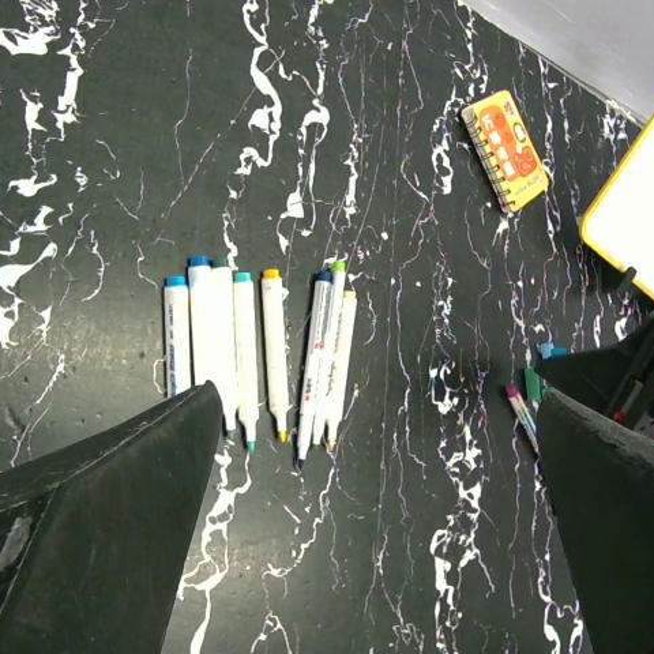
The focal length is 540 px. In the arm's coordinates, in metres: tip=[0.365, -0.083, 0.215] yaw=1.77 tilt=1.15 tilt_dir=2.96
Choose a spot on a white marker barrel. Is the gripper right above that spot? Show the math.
White marker barrel: at (244, 286)
Going straight down, the gripper lands at: (154, 400)
Offset right in the image ~ 0.047 m
Offset up in the image ~ 0.071 m
Image right, in the arm's axes = (cos(yaw), sin(yaw)) = (cos(1.77), sin(1.77)) = (-0.198, 0.980)
Image up, in the arm's axes = (-sin(yaw), cos(yaw)) = (-0.980, -0.198)
Move = offset right * image right + offset up * image up = 0.047 * (-0.198, 0.980) + 0.071 * (-0.980, -0.198) = (-0.079, 0.032) m
Goal = tip + move = (0.365, -0.083) + (-0.079, 0.032) = (0.286, -0.051) m
Distance to move = sqrt((-0.079)**2 + 0.032**2) = 0.085 m
Lined up (within 0.02 m)? 0.085 >= 0.02, so no
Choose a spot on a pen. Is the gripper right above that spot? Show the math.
Pen: at (323, 279)
Going straight down, the gripper lands at: (154, 400)
Offset right in the image ~ 0.106 m
Offset up in the image ~ 0.085 m
Image right, in the arm's axes = (cos(yaw), sin(yaw)) = (cos(1.77), sin(1.77)) = (-0.198, 0.980)
Image up, in the arm's axes = (-sin(yaw), cos(yaw)) = (-0.980, -0.198)
Move = offset right * image right + offset up * image up = 0.106 * (-0.198, 0.980) + 0.085 * (-0.980, -0.198) = (-0.104, 0.087) m
Goal = tip + move = (0.365, -0.083) + (-0.104, 0.087) = (0.261, 0.004) m
Distance to move = sqrt((-0.104)**2 + 0.087**2) = 0.136 m
Lined up (within 0.02 m)? 0.136 >= 0.02, so no
